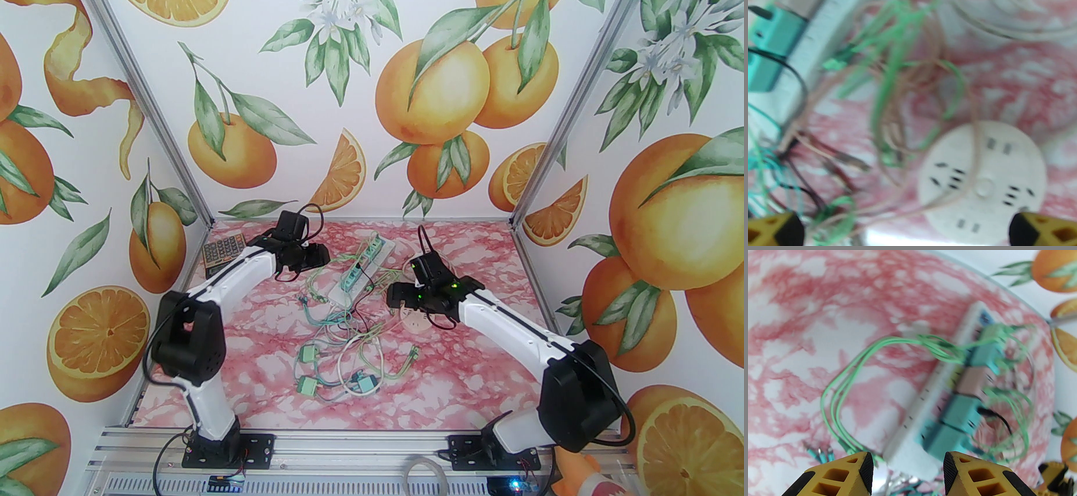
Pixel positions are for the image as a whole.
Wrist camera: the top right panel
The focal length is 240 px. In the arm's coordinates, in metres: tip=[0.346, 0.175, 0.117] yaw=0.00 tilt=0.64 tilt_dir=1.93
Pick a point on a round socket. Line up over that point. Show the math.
Round socket: at (981, 178)
Where the gripper would land: (938, 194)
Offset right in the picture ≈ 0.032 m
Offset up in the picture ≈ 0.013 m
Picture right, in the arm's axes = (cos(yaw), sin(yaw)) = (cos(0.00), sin(0.00)) = (1.000, 0.000)
Picture up, in the arm's axes = (-sin(yaw), cos(yaw)) = (0.000, 1.000)
Move = offset right × picture right + offset up × picture up = 0.032 × (1.000, 0.000) + 0.013 × (0.000, 1.000) = (0.032, 0.013) m
Goal = tip + move = (0.346, 0.175) + (0.032, 0.013) = (0.378, 0.188) m
Distance to move = √(0.032² + 0.013²) = 0.035 m
Lined up already (within 0.02 m)? 0.035 ≥ 0.02, so no
